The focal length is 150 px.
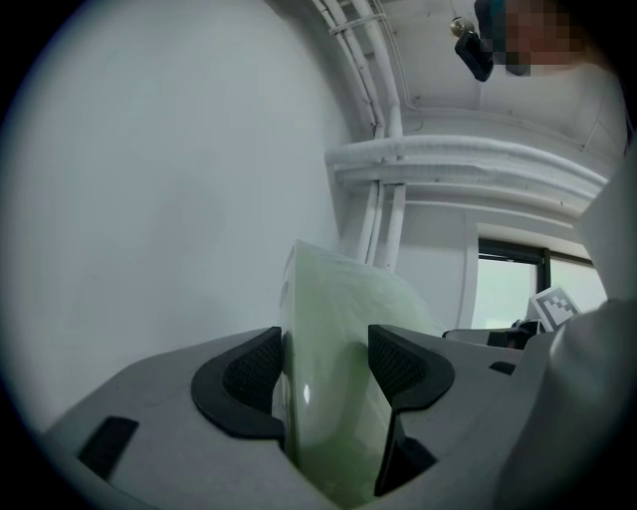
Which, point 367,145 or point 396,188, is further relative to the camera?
point 396,188

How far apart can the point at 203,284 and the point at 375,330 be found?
2.011 feet

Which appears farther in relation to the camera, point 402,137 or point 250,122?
point 402,137

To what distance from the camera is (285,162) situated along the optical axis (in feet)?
2.322

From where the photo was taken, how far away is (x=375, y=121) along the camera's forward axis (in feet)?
3.605

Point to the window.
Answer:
(508, 289)

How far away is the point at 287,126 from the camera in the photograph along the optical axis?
2.151ft

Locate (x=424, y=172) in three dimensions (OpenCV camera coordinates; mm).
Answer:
(680, -538, 799)

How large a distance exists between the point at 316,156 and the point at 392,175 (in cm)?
54.6

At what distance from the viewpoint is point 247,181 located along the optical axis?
56.2cm

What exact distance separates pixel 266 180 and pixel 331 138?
2.512 feet

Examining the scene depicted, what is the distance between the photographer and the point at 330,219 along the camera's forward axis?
1.174m

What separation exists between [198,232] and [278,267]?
42.4 centimetres

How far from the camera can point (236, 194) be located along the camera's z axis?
0.535 meters

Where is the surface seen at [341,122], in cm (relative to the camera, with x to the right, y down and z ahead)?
(19.4, -121.2, 110.2)

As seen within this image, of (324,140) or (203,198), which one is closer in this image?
(203,198)

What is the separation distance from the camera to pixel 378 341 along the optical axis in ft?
0.256

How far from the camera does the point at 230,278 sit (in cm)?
56.4
